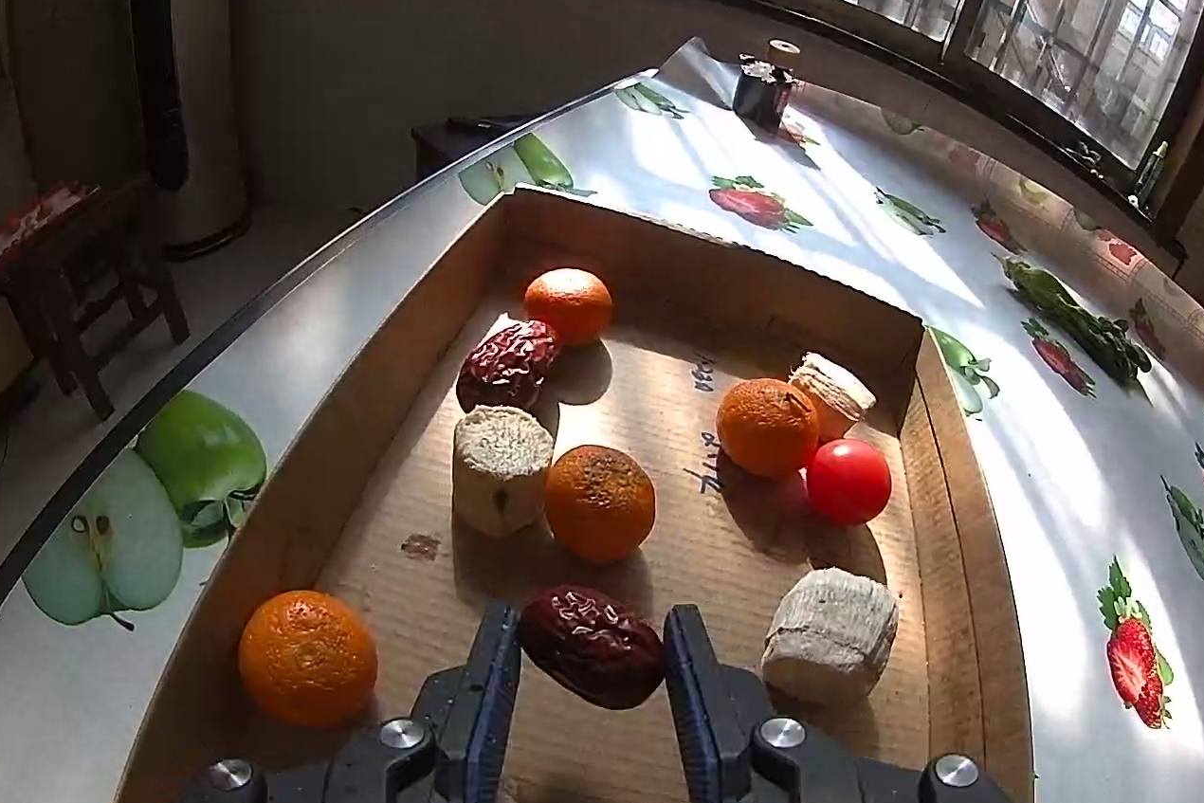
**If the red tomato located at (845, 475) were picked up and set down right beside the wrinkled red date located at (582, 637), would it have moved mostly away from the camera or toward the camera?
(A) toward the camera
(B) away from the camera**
(A)

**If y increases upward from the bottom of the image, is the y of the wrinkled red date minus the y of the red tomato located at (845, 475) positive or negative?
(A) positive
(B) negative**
(B)

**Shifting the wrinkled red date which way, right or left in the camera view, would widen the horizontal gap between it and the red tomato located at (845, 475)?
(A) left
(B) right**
(A)

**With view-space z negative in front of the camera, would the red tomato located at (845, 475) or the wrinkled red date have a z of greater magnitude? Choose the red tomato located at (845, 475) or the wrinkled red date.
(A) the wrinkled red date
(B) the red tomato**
(B)

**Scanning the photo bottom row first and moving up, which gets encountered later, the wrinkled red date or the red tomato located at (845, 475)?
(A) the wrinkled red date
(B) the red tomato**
(B)

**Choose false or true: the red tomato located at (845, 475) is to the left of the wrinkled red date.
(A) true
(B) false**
(B)

